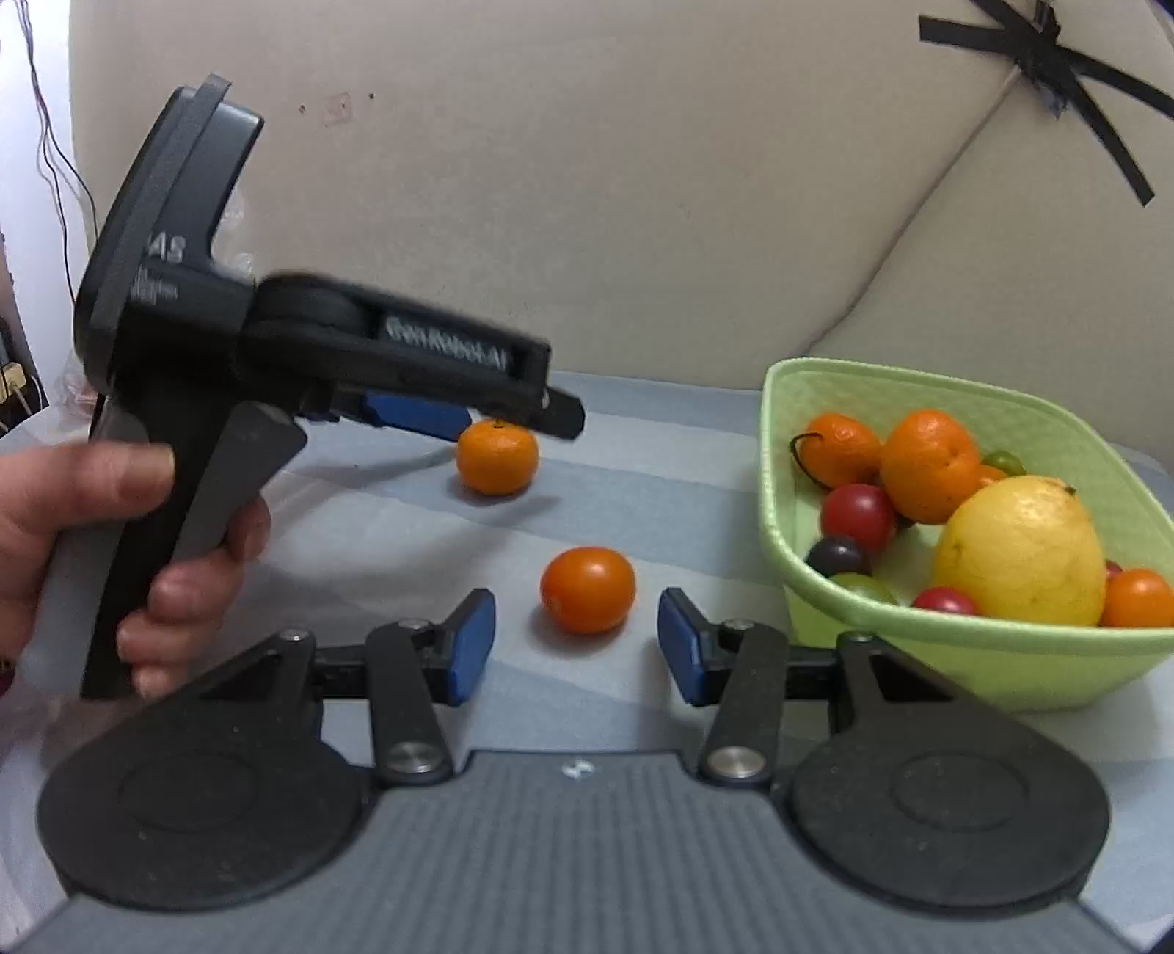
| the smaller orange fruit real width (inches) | 1.2 |
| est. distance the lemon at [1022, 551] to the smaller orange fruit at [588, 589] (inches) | 5.1 |
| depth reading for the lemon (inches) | 4.4 |
